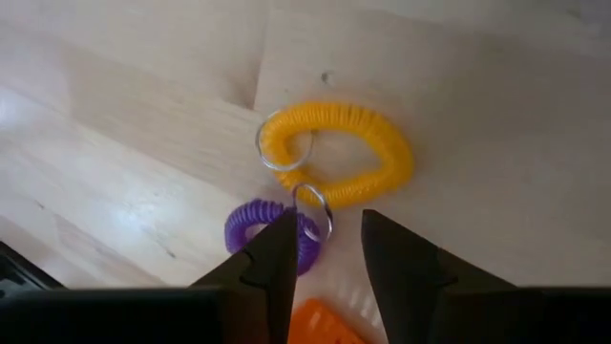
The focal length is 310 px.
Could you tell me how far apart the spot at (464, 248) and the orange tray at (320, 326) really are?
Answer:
About 0.076 m
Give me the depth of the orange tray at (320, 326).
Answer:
About 0.148 m
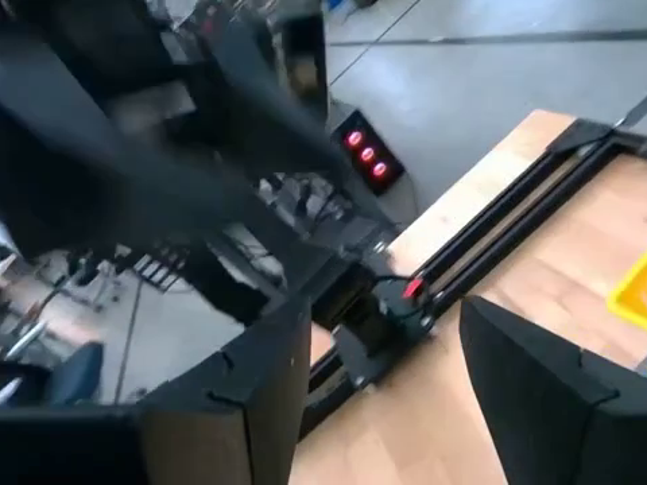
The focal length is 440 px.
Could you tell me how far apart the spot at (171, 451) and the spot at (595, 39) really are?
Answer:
About 2.807 m
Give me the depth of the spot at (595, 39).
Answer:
About 2.191 m
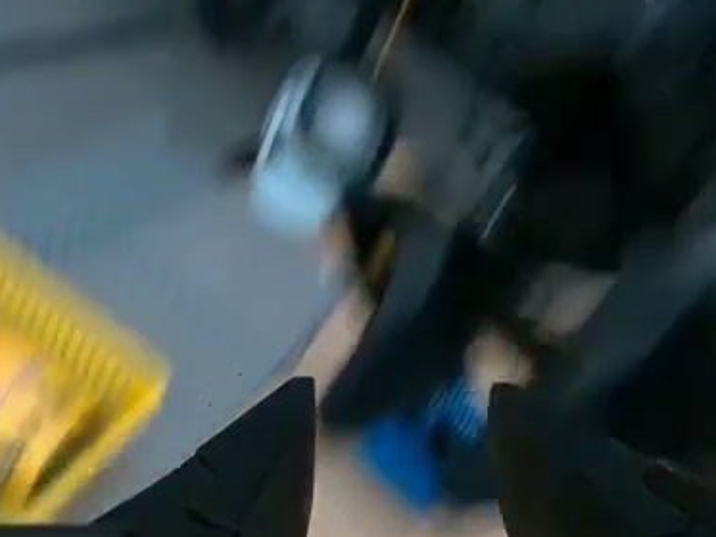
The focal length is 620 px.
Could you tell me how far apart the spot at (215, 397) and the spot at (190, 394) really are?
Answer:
About 0.016 m
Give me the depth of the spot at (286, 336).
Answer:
About 0.439 m
